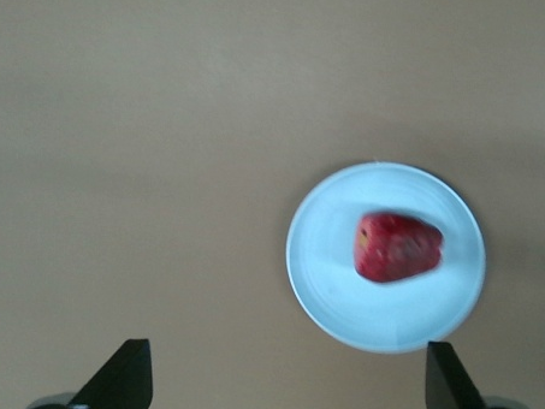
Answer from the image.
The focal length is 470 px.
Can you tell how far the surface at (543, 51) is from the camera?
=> 16.5 inches
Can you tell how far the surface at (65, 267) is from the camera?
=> 23.2 inches
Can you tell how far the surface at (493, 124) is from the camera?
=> 17.4 inches
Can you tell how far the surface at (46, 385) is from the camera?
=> 24.9 inches
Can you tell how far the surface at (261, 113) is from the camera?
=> 19.5 inches
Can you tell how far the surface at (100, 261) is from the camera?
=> 22.7 inches
